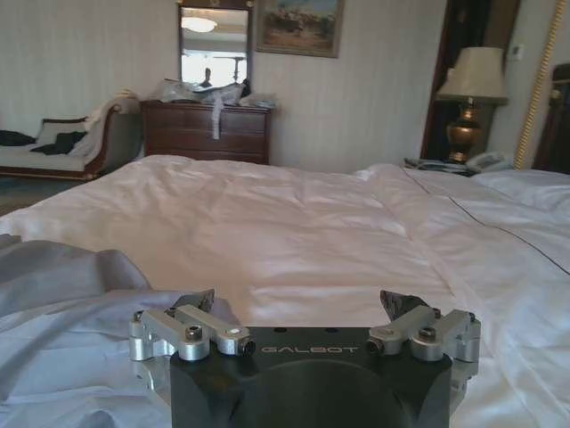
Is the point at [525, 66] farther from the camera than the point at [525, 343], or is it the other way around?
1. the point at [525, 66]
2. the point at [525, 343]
1. the point at [525, 66]
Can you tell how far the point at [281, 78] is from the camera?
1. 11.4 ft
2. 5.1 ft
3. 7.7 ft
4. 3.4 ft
1. 11.4 ft
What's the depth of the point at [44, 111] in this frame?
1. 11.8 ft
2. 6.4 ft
1. 11.8 ft
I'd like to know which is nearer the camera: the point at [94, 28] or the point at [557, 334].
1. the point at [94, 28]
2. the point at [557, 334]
2. the point at [557, 334]
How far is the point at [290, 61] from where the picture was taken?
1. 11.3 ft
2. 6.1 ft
1. 11.3 ft
